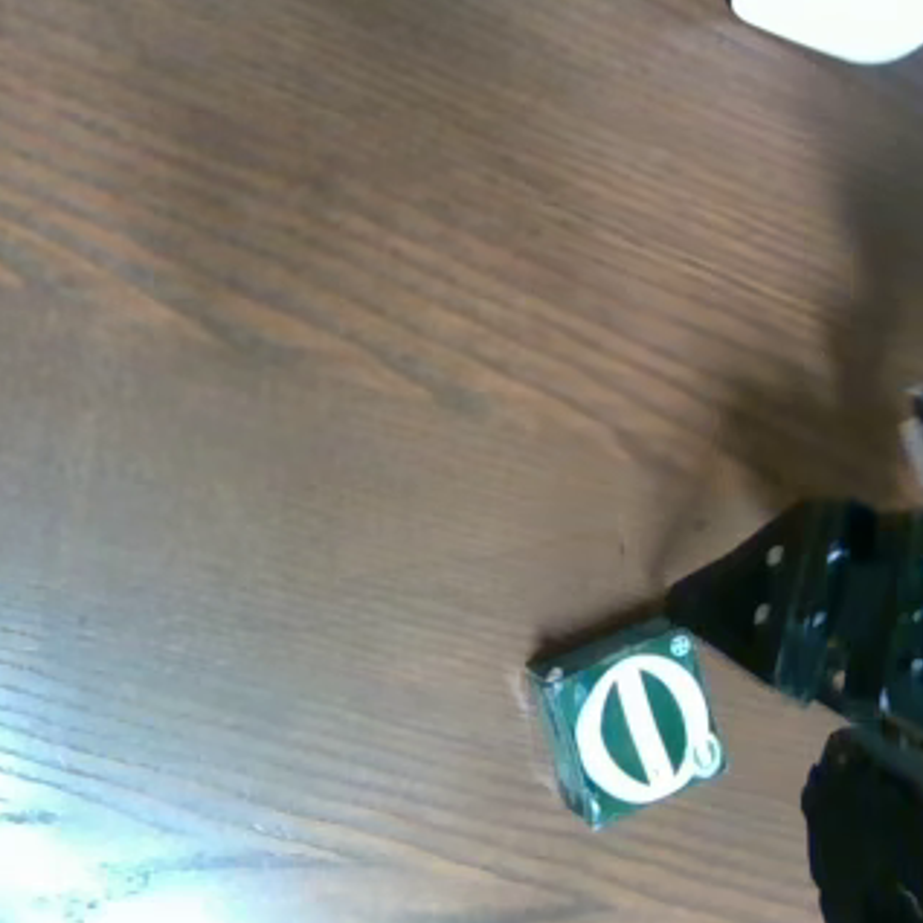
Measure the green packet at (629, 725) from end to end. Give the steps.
Real span ≈ 6.5 cm
Edges: (605, 636), (651, 801)
Apparent span = √((651 - 605)² + (801 - 636)²) = 171 px
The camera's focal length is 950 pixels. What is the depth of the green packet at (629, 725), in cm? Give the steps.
Distance from the camera = focal length × real span / apparent span = 950 × 6.5 / 171 = 36.1 cm
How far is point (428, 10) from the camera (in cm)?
38.0
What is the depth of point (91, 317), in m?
0.347
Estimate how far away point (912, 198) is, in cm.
42.9
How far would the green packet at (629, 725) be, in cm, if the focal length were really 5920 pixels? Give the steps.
Distance from the camera = focal length × real span / apparent span = 5920 × 6.5 / 171 = 225.0 cm
